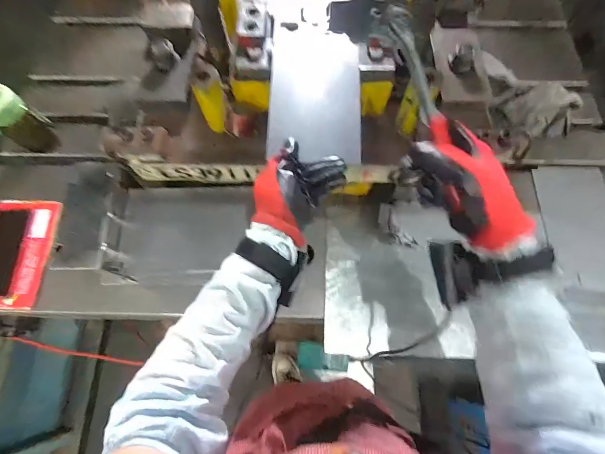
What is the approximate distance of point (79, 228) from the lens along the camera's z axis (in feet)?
1.472

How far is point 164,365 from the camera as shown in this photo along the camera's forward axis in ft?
0.960

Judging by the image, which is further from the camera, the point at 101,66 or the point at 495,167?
the point at 101,66

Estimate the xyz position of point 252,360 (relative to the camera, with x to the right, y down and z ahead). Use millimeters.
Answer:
(-195, 516, 1213)

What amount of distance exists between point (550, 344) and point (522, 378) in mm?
39

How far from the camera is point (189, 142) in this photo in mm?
521

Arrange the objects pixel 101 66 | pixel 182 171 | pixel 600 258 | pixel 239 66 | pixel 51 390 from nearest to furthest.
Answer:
1. pixel 239 66
2. pixel 182 171
3. pixel 600 258
4. pixel 101 66
5. pixel 51 390

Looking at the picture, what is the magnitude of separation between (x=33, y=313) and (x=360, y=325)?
0.560 metres

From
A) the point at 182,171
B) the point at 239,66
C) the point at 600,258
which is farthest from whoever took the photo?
the point at 600,258

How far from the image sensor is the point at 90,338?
1.294 meters

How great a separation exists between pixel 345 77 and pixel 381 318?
0.380 meters

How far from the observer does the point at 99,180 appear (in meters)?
0.465

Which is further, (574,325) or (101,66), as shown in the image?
(101,66)

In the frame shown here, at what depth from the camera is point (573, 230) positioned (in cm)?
57.2

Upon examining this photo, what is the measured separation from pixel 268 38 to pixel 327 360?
1.123 metres

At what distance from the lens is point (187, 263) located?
60.2cm

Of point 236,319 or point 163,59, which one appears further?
point 163,59

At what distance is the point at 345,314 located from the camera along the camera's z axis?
53.3 cm

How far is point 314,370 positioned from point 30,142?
1112 mm

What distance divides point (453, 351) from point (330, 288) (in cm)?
22.0

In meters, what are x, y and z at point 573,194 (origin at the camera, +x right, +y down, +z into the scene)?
(0.516, -0.062, 0.598)

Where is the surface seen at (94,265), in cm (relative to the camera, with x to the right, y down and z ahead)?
(-29.4, 5.4, 44.3)

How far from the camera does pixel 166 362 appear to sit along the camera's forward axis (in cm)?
29.4
